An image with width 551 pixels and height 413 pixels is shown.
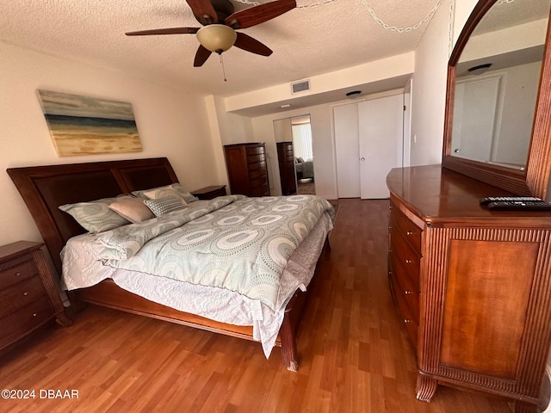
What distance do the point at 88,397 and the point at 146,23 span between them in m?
2.59

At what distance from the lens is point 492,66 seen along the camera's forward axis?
122 cm

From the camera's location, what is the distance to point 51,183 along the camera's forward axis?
77.6 inches

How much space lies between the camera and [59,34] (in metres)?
1.81

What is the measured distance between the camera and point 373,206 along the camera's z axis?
13.6 feet

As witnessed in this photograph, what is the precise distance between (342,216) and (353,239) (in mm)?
977

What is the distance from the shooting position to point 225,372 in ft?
4.32

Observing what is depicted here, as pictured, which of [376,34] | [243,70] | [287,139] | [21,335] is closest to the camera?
[21,335]

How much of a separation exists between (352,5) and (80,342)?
3359 mm

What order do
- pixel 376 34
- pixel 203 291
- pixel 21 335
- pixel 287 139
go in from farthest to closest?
pixel 287 139
pixel 376 34
pixel 21 335
pixel 203 291

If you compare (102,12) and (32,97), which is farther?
(32,97)

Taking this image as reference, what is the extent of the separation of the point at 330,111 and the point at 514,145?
3.91 m

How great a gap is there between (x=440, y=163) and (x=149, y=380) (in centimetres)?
277

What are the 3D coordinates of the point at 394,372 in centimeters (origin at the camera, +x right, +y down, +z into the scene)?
(64, 89, 121)

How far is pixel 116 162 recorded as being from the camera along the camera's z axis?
8.24ft

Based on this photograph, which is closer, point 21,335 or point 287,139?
point 21,335

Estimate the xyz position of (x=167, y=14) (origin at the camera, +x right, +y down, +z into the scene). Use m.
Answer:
(-0.83, -1.47, 1.72)

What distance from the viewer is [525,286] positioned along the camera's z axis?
77cm

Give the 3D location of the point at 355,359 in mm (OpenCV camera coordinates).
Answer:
(463, 888, 1308)

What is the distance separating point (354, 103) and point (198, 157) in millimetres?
3109

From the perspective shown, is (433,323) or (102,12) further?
(102,12)

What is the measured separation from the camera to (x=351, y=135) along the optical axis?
4.57 meters

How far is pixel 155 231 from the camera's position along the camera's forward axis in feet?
5.44
